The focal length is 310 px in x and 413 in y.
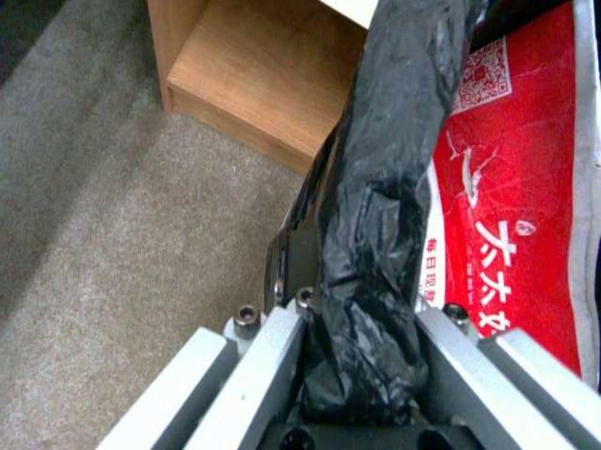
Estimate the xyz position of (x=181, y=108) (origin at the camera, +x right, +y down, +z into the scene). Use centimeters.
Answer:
(-21.3, -15.6, 54.8)

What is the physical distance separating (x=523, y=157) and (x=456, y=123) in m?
0.038

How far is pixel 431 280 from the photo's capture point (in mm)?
168

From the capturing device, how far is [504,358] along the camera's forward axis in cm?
7.5

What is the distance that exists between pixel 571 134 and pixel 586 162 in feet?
0.038

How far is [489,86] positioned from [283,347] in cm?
16.4

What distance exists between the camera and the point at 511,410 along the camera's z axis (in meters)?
0.061

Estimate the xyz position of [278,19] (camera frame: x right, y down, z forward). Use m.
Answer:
(-0.040, -0.298, 0.590)

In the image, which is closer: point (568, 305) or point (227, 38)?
point (568, 305)

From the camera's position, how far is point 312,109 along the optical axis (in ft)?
1.803

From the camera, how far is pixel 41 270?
0.429m

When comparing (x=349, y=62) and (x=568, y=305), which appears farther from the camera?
(x=349, y=62)

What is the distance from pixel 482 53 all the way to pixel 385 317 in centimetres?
15.7

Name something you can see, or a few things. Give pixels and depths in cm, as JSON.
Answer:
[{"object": "red wrapper", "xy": [519, 205], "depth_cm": 15.0}]

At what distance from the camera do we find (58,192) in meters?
0.464

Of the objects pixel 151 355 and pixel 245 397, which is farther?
pixel 151 355

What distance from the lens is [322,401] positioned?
0.242ft

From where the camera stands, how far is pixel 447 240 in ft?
0.554
